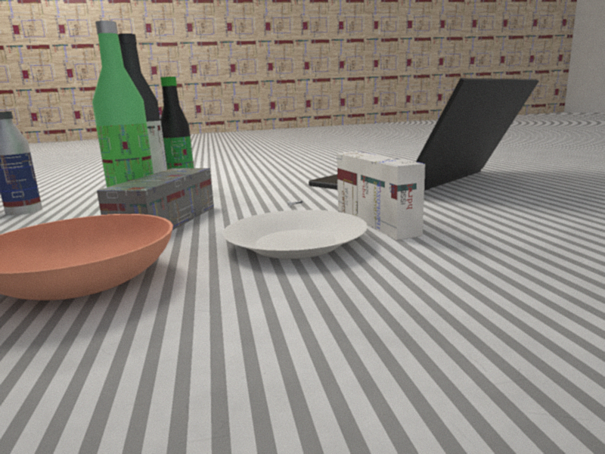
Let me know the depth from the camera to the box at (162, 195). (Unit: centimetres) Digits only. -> 60.4
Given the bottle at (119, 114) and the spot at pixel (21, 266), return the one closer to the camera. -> spot at pixel (21, 266)
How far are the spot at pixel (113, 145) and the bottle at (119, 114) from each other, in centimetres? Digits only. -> 4.8
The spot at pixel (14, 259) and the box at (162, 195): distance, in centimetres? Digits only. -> 19.5
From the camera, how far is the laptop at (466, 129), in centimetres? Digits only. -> 77.3
